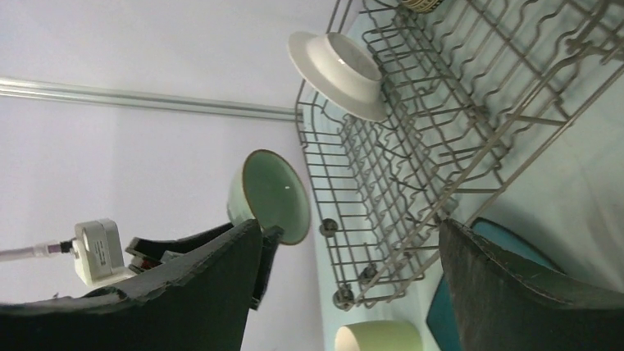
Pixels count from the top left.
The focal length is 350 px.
How far ahead, along the approach direction, is the rack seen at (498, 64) from the gripper fingers? Roughly is fine.
Roughly 25 centimetres.
In the left-right direction, how far is the rack from the fingers? Roughly is fine.
16 centimetres to the right.
